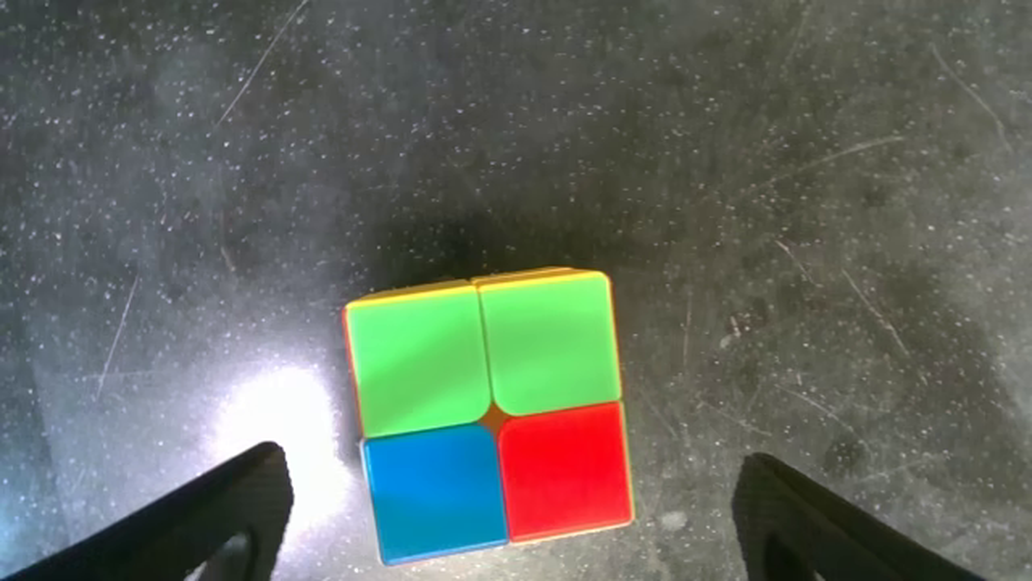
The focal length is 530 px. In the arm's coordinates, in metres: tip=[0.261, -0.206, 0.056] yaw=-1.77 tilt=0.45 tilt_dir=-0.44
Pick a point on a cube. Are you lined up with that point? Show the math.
Cube: pixel (482, 410)
Spot straight below the gripper: (514, 455)
Error right in the image ≈ -0.006 m
Error up in the image ≈ 0.008 m
Image right, in the arm's axes = (cos(yaw), sin(yaw)) = (cos(-1.77), sin(-1.77)) = (-0.198, -0.980)
Image up, in the arm's axes = (-sin(yaw), cos(yaw)) = (0.980, -0.198)
Move = error right × image right + error up × image up = -0.006 × (-0.198, -0.980) + 0.008 × (0.980, -0.198) = (0.009, 0.004) m
New position = tip + move = (0.261, -0.206) + (0.009, 0.004) = (0.270, -0.202) m
Distance to move = √(0.009² + 0.004²) = 0.010 m
Lined up (within 0.02 m)? 0.010 < 0.02, so yes
